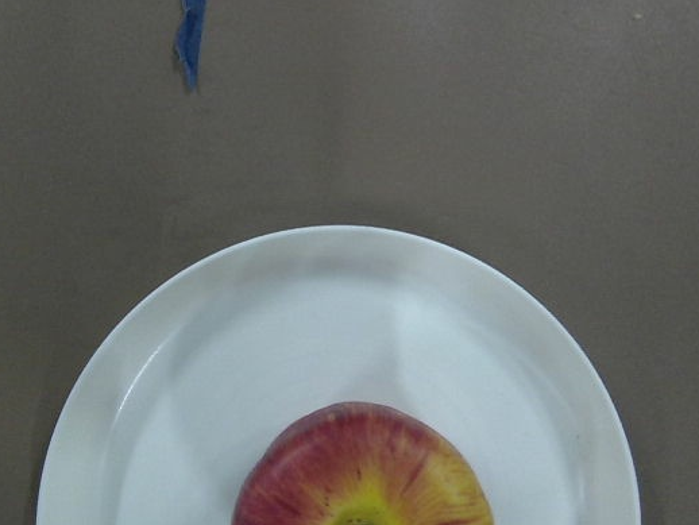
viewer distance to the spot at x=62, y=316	8 in
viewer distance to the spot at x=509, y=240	9 in
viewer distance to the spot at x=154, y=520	8 in
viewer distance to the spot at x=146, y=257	8 in
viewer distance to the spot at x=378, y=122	9 in
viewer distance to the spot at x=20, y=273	8 in
